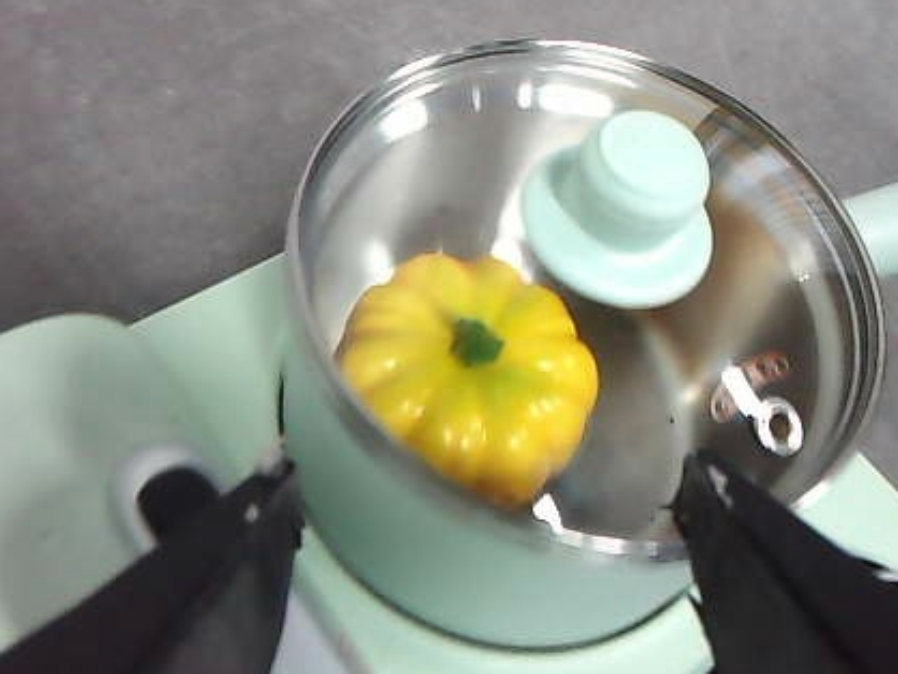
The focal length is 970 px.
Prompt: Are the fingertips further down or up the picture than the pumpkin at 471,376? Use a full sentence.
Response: The fingertips are further down in the picture.

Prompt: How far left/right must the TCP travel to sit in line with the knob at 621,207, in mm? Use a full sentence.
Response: Taken left-right from the claw, the knob at 621,207 is located 29 mm to the right.

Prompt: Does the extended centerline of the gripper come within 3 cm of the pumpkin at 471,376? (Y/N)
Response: N

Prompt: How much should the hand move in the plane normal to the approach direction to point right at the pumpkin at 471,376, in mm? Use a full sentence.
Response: The alignment correction needed for the pumpkin at 471,376 in the gripper's frame is 7 mm to the left and 59 mm down.

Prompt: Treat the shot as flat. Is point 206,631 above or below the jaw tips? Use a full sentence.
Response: Point 206,631 appears below the jaw tips in the shot.

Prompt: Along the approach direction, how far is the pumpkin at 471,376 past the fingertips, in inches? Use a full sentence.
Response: The forward offset of the pumpkin at 471,376 from the gripper's fingertips along the gripper's axis is 5.6 in.

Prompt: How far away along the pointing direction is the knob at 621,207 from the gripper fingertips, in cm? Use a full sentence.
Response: The along-axis distance from the fingertips to the knob at 621,207 works out to 10.9 cm.

